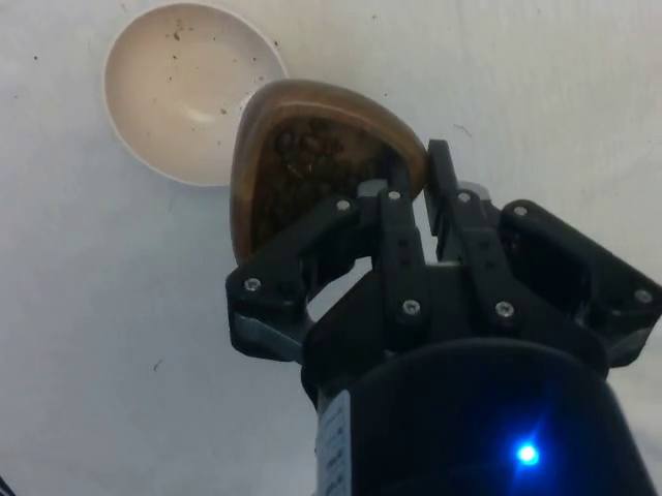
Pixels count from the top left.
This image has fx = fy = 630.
**Question:** In this picture, how far from the camera is the spot at pixel (237, 431)?
**Answer:** About 64.9 cm

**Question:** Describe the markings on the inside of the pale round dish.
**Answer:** Its smooth inner surface is dotted with a few small dark specks.

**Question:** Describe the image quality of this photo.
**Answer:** The photo is somewhat soft and grainy, with a bright blue light glowing on the dark gripper.

**Question:** what depth is the spot at pixel (220, 122) at
**Answer:** About 45.4 cm

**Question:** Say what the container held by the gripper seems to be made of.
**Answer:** It looks like brown, translucent plastic or glass, though the exact material is hard to tell.

**Question:** does the white bowl at (186, 88) exceed 20 cm in distance from the camera
Return a boolean.
**Answer:** True

